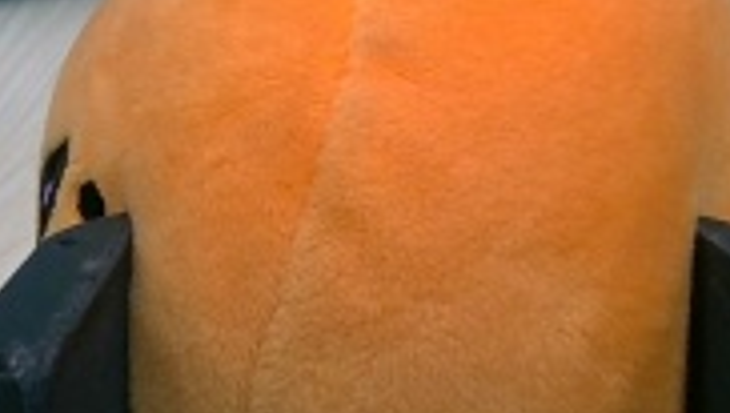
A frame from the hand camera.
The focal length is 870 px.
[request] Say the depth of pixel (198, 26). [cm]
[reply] about 8.5 centimeters
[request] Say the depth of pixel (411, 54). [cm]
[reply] about 7.8 centimeters
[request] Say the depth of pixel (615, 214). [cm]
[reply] about 7.9 centimeters
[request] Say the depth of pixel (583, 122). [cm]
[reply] about 7.9 centimeters
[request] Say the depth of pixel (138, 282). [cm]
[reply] about 8.1 centimeters
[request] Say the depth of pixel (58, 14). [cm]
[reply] about 28.9 centimeters
